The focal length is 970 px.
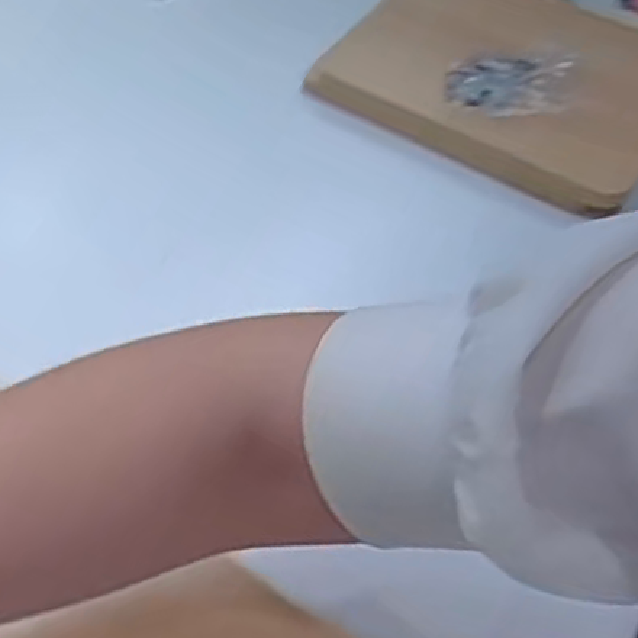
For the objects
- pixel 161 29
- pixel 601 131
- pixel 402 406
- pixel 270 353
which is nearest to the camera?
pixel 402 406

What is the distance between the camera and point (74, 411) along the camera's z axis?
0.304 metres

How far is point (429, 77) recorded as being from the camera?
602 mm

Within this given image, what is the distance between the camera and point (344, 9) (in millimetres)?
708

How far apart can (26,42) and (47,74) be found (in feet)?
0.086

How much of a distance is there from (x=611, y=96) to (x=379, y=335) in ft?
1.203

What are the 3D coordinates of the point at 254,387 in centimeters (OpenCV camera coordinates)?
(-2.1, 2.2, 31.3)

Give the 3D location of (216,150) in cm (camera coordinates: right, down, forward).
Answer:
(-7.4, -12.3, 70.1)

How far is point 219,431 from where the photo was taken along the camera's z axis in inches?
12.13

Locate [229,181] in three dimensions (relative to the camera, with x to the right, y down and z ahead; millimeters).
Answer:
(-65, -100, 705)

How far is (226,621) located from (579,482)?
17.7 centimetres

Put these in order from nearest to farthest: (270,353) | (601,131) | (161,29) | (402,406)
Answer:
(402,406), (270,353), (601,131), (161,29)

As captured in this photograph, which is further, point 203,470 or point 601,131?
point 601,131

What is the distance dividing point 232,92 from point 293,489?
44.1 cm

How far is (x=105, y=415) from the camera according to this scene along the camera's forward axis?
304 millimetres

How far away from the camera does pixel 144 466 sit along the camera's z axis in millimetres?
306

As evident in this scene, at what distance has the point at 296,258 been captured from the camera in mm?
714

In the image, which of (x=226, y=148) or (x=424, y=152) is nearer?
(x=424, y=152)

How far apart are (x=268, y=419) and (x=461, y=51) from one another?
39.2 cm

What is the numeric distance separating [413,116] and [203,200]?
19.7 cm

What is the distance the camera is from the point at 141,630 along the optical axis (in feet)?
1.279

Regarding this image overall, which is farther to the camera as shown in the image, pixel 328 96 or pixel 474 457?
pixel 328 96

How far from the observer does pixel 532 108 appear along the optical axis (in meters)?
0.585
